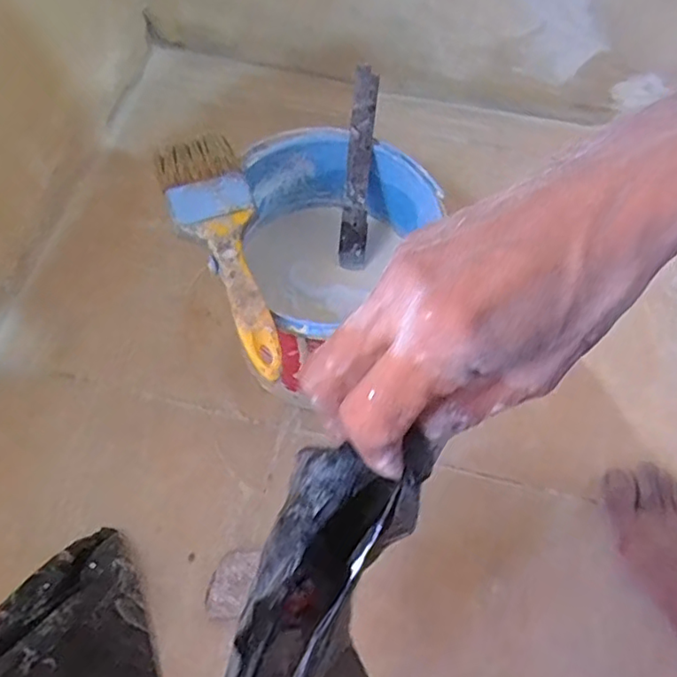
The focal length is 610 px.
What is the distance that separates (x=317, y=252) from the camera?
0.570 meters

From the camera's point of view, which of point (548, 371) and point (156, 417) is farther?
point (156, 417)

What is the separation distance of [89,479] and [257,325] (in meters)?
0.262

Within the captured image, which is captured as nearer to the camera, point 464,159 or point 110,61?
point 110,61

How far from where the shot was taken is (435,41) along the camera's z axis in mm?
715

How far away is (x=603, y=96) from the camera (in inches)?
28.43

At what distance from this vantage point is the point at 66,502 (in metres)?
0.545

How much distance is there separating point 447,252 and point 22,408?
0.517m

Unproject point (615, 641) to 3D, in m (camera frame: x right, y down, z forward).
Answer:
(0.228, 0.250, 0.502)

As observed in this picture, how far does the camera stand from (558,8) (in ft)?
2.094

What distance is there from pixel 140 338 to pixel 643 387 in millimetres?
521

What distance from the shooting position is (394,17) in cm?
69.8

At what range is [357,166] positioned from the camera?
0.508m

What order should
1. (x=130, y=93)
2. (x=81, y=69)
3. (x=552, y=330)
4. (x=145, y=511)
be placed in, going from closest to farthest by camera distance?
(x=552, y=330) → (x=145, y=511) → (x=81, y=69) → (x=130, y=93)

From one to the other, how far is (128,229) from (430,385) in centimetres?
57.0

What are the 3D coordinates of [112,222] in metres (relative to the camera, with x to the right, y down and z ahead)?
(-0.252, -0.129, 0.681)

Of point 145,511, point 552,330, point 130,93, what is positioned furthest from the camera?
point 130,93

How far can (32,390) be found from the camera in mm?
583

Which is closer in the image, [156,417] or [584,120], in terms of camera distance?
[156,417]

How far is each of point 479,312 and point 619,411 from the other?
0.485 metres

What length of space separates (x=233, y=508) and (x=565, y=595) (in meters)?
0.298

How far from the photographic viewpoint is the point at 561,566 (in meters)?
0.531

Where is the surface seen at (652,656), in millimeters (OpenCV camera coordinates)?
(253, 255, 489)
